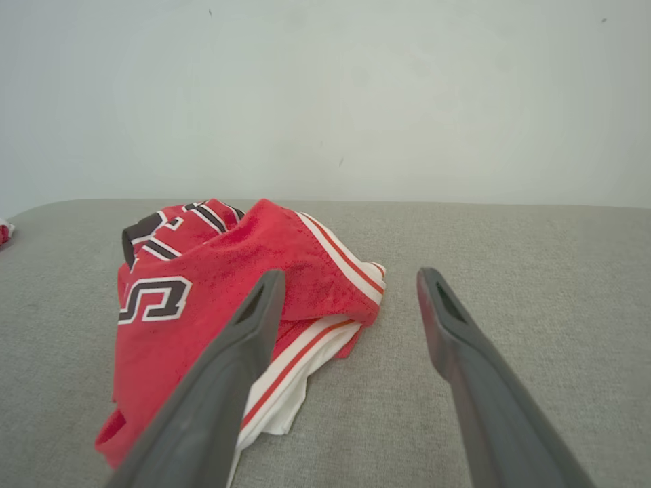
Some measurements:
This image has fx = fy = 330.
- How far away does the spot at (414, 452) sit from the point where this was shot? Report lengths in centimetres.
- 17.8 centimetres
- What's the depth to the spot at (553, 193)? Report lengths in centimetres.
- 54.6 centimetres
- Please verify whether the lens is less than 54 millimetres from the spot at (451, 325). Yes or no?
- no
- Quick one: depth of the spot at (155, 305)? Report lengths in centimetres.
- 18.0 centimetres
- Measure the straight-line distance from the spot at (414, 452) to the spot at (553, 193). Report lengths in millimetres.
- 547 millimetres
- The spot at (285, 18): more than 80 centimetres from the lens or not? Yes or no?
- no
